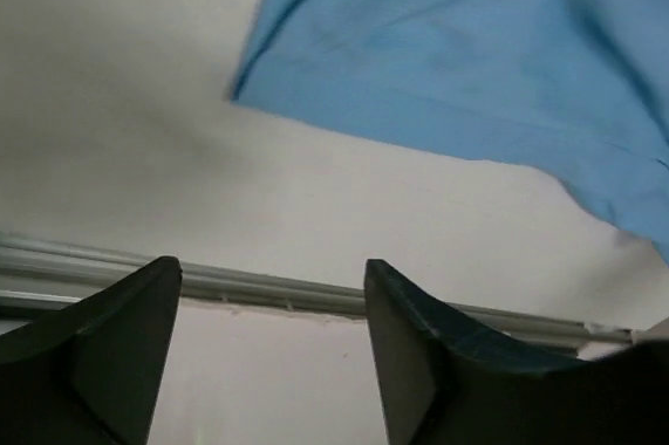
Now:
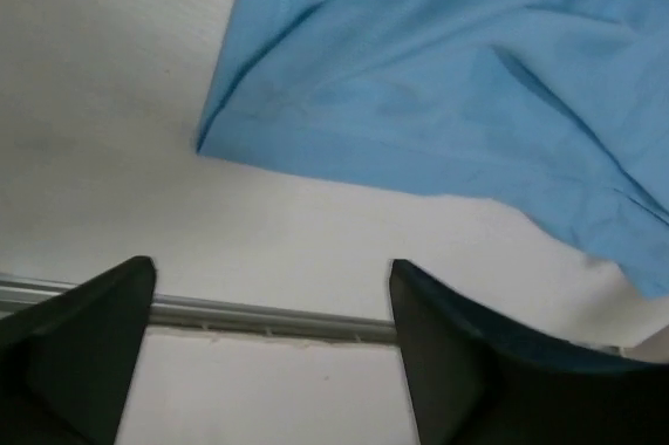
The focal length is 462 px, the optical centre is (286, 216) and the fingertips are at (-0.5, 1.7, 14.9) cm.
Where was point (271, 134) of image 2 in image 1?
[312, 84]
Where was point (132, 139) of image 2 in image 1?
[163, 82]
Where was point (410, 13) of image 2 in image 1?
out of view
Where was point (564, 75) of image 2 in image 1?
[632, 26]
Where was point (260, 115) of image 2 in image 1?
[304, 61]
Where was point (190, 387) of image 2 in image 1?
[206, 361]
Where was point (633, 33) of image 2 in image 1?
out of view
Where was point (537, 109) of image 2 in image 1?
[595, 66]
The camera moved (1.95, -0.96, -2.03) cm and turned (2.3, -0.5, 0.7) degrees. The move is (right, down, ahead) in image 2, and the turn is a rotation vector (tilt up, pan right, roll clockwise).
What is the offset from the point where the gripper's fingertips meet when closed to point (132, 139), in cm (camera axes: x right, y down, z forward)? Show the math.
Match in image 1: (163, 82)
Lens distortion: small
Corrected for the turn = (163, 82) rotated by (-2.3, 0.5, -0.7) degrees = (167, 104)
Disparity in x = 167 − 132 = 35 px
Pixels from centre = 167 − 286 = -119 px
Depth = (focal length × move right − pixels from centre × move ahead) / disparity = (462 × 1.95 − (-119) × (-2.03)) / 35 = (900.9 − 241.57) / 35 = 659.33 / 35 = 18.8 cm
Right of the camera = (x − centre x) × depth / focal length = (132 − 286) × 18.8 / 462 = -6.3 cm
Down from the camera = (y − centre y) × depth / focal length = (139 − 216) × 18.8 / 462 = -3.1 cm
Offset = (right, down, depth) − fingertips = (-6.3, -3.1, 18.8) − (-0.5, 1.7, 14.9) = (-5.8, -4.8, 3.9) cm
Is that point where the fingertips would close? no
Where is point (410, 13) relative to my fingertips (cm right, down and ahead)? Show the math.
Match in image 1: out of view, so can't triangulate
Depth ≈ 19.1 cm
Right of the camera = (x − centre x) × depth / focal length = (410 − 286) × 19.1 / 462 = 5.1 cm
Down from the camera = (y − centre y) × depth / focal length = (13 − 216) × 19.1 / 462 = -8.4 cm
Offset = (right, down, depth) − fingertips = (5.1, -8.4, 19.1) − (-0.5, 1.7, 14.9) = (5.6, -10.1, 4.2) cm
Is that point where the fingertips would close? no
